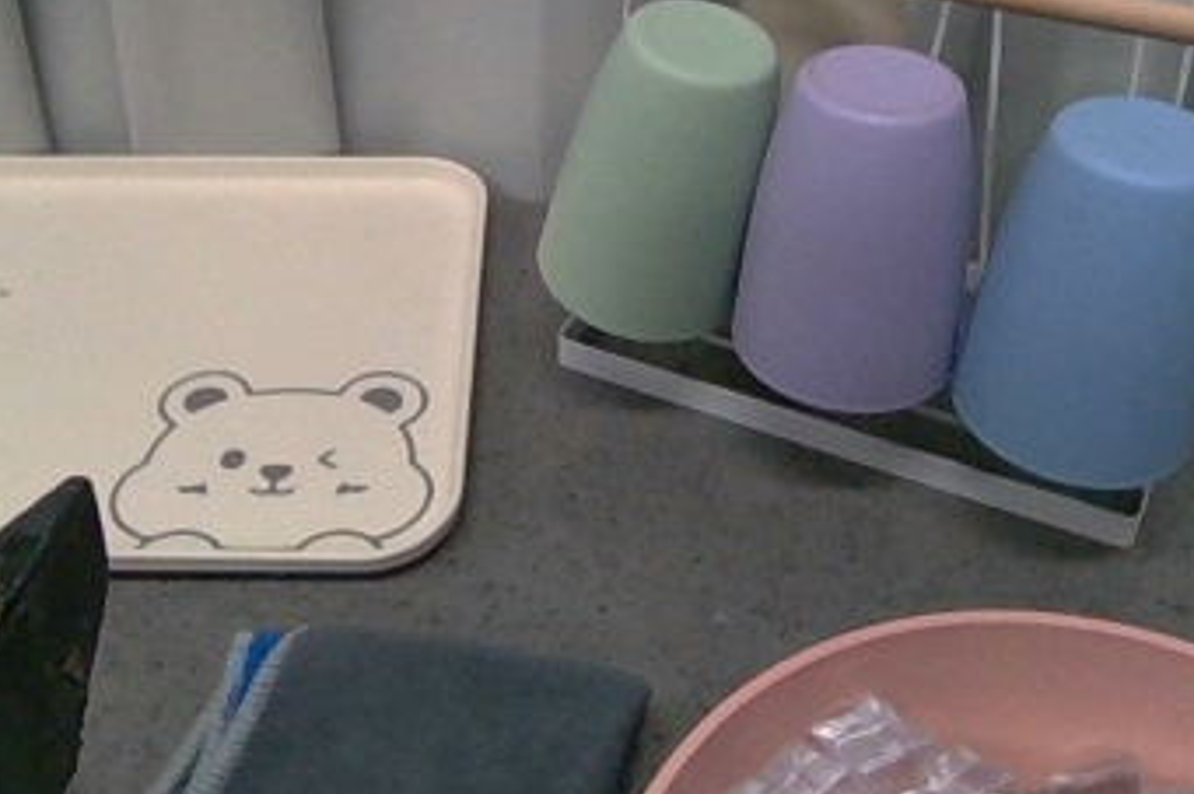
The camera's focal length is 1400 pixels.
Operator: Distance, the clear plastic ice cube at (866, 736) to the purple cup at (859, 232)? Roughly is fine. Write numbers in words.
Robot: one hundred sixty-three millimetres
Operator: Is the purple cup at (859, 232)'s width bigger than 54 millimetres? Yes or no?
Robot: yes
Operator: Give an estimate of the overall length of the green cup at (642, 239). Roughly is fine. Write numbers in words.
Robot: one hundred twenty-three millimetres
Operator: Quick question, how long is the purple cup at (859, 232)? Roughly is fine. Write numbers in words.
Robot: one hundred twenty-three millimetres
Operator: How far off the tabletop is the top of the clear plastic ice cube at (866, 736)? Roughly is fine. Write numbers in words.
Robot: eighty-four millimetres
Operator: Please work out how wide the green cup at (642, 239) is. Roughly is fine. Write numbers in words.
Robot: sixty-five millimetres
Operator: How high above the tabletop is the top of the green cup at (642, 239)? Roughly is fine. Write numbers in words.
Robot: one hundred sixty-three millimetres
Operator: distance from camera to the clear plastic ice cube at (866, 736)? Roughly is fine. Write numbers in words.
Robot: three hundred twenty-three millimetres
